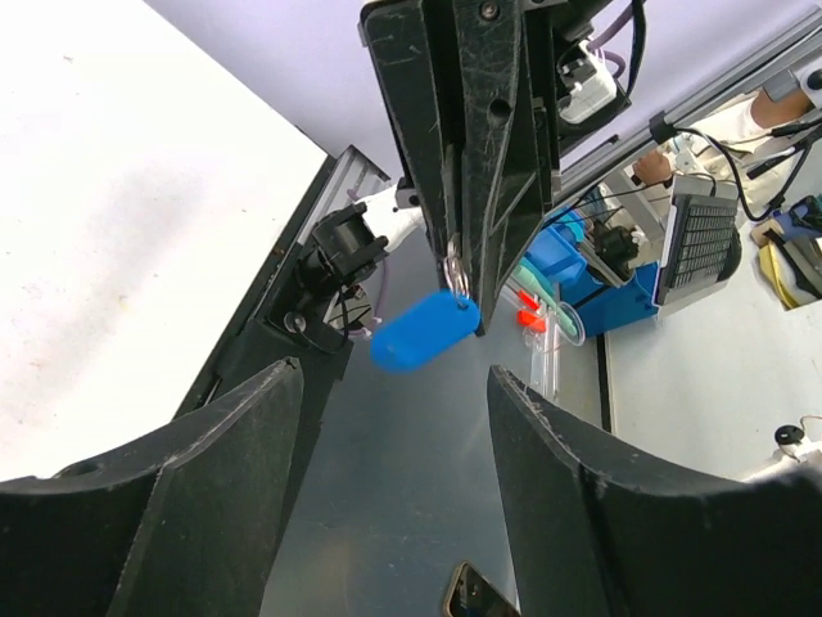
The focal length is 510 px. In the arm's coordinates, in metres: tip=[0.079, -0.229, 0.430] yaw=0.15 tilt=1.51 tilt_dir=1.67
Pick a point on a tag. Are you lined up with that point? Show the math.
Tag: pixel (432, 327)
Going straight down, the gripper lands at: (79, 550)
Offset right in the image ~ 0.019 m
Offset up in the image ~ 0.025 m
Image right, in the arm's axes = (cos(yaw), sin(yaw)) = (cos(0.15), sin(0.15)) = (0.989, 0.149)
Image up, in the arm's axes = (-sin(yaw), cos(yaw)) = (-0.149, 0.989)
Move = offset right * image right + offset up * image up = 0.019 * (0.989, 0.149) + 0.025 * (-0.149, 0.989) = (0.015, 0.028) m
Target = tip + move = (0.079, -0.229) + (0.015, 0.028) = (0.094, -0.201) m
Length of the move = sqrt(0.015**2 + 0.028**2) = 0.032 m
Lined up (within 0.02 m)? 0.032 >= 0.02, so no
